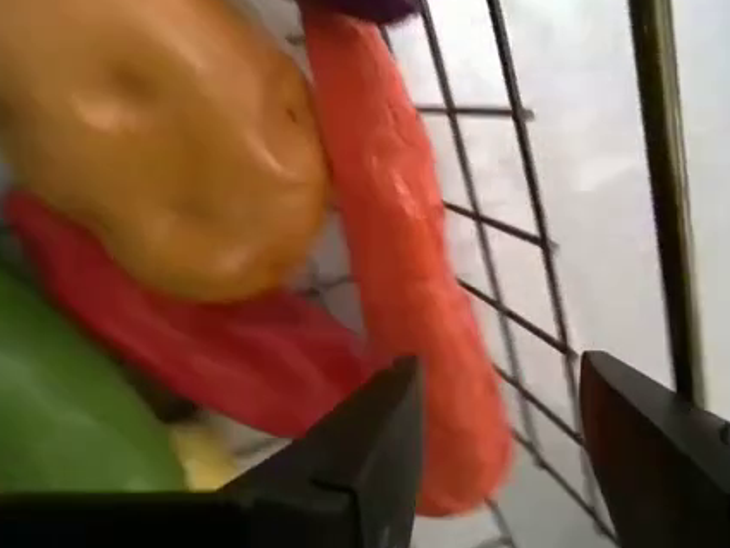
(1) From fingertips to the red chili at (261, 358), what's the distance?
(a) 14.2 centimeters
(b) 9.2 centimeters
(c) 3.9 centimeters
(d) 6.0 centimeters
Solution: b
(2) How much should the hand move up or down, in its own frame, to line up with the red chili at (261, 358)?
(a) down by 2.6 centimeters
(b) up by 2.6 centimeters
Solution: a
